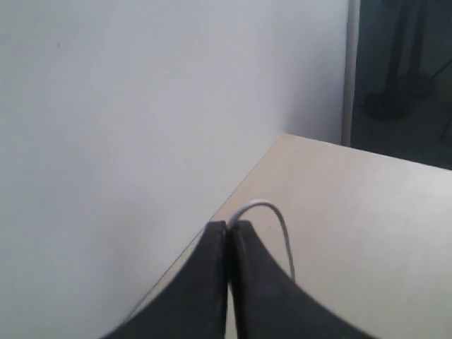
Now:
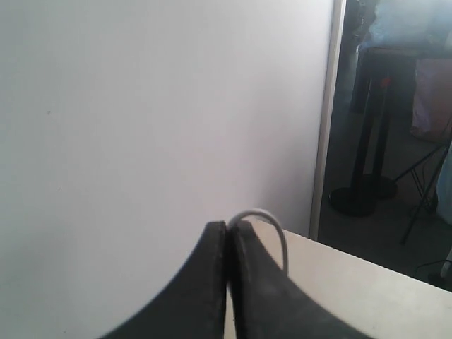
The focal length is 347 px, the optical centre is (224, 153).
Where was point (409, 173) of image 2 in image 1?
[449, 67]
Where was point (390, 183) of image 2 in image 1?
[427, 80]
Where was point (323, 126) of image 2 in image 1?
[350, 26]
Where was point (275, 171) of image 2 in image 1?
[301, 82]
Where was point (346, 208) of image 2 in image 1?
[380, 113]
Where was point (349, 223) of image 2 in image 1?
[384, 127]
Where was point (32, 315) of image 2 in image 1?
[89, 235]
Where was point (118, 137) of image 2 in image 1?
[134, 64]
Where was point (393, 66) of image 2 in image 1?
out of view
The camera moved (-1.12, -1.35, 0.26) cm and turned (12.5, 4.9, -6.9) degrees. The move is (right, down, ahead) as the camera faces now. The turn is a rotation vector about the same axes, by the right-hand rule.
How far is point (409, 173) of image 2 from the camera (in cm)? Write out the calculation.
Match in image 1: (449, 67)
Lens distortion: small
Without the rotation = (449, 67) rotated by (-12.5, -4.9, 6.9) degrees = (409, 170)
Disparity in y = 170 - 173 = -3 px, too small to triangulate
Estimated depth ≈ 307.2 cm
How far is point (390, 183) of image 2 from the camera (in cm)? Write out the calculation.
Match in image 1: (427, 80)
Lens distortion: small
Without the rotation = (427, 80) rotated by (-12.5, -4.9, 6.9) degrees = (389, 180)
Disparity in y = 180 - 183 = -3 px, too small to triangulate
Estimated depth ≈ 306.9 cm
